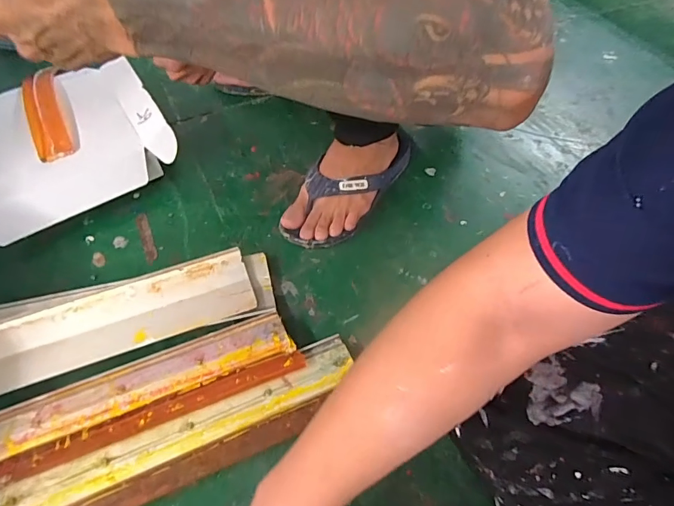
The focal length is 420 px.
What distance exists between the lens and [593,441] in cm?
32.2

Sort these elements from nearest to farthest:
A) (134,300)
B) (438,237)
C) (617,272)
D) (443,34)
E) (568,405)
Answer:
(617,272) → (443,34) → (568,405) → (134,300) → (438,237)

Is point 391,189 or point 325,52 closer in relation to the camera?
point 325,52

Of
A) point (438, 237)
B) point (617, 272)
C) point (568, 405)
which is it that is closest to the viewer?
point (617, 272)

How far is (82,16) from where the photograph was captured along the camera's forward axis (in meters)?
0.271

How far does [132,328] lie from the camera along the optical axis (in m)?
0.523

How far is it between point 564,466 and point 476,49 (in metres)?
0.313

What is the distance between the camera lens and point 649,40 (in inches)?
40.09

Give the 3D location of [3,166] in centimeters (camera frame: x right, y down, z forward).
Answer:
(-50.7, -13.0, 63.0)

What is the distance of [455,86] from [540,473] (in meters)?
0.301

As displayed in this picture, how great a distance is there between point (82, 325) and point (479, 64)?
0.530 metres

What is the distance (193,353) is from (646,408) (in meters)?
0.453

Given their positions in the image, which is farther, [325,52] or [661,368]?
[661,368]

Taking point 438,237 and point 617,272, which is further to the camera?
point 438,237

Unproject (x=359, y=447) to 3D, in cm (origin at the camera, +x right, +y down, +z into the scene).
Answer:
(1.5, 13.5, 28.3)

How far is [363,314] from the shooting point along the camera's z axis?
567 millimetres

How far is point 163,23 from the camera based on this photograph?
270 millimetres

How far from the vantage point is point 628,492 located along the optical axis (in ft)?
1.036

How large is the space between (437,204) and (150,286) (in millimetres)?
450

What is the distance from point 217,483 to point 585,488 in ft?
1.160

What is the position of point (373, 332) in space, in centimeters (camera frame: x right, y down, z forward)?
(4.8, 10.7, 55.4)

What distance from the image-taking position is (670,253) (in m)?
0.210

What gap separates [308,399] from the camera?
0.477 metres
